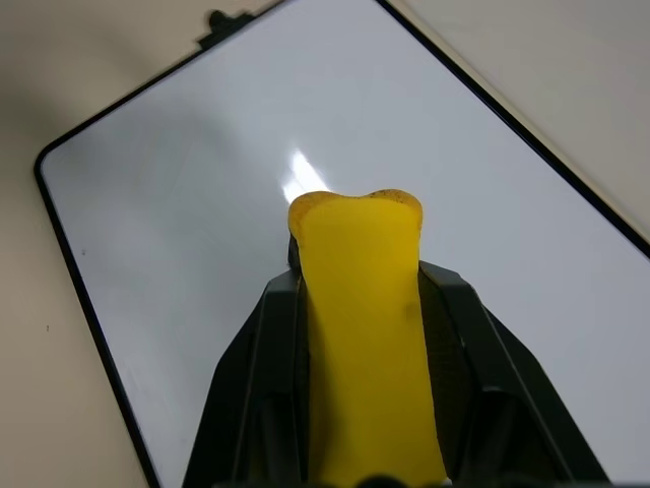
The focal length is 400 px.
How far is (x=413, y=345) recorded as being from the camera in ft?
0.288

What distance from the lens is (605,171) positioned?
173mm

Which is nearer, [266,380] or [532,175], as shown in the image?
[266,380]

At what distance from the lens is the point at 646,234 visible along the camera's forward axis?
6.31 inches

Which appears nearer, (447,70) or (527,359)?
(527,359)

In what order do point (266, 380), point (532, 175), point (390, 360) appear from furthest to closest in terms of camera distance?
1. point (532, 175)
2. point (390, 360)
3. point (266, 380)

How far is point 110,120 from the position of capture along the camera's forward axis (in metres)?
0.211

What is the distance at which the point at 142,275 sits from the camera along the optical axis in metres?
0.181

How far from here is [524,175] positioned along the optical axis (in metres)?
0.174

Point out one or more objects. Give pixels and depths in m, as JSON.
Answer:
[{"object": "eraser", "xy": [365, 336], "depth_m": 0.086}]

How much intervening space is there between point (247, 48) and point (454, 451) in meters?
0.211

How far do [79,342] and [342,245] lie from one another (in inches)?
5.80

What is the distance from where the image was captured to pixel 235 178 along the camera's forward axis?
0.626 feet

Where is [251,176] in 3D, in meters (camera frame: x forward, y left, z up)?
(0.190, 0.033, 0.032)

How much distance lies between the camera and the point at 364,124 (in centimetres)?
19.0

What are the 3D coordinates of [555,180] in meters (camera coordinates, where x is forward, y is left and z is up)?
(0.172, -0.102, 0.027)

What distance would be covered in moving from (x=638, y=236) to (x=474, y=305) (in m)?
0.130

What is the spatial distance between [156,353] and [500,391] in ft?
0.480
